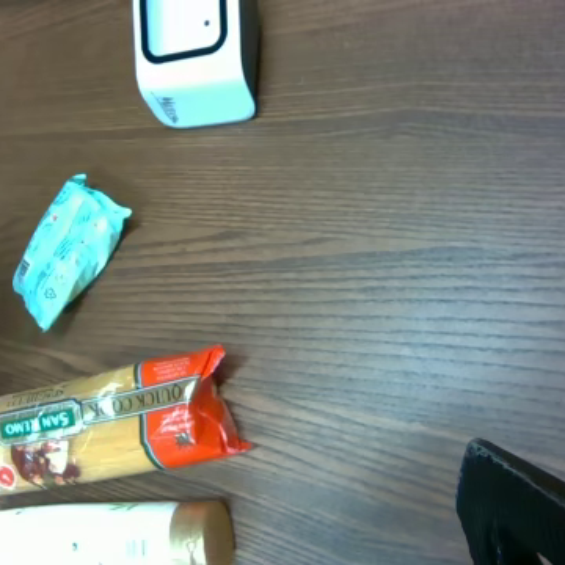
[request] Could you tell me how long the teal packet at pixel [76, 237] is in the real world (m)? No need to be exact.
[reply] Roughly 0.12 meters at its longest.
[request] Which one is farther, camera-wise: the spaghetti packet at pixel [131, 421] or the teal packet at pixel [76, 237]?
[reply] My answer is the teal packet.
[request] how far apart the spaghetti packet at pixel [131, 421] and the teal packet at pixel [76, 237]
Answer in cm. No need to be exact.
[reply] My estimate is 17 centimeters.
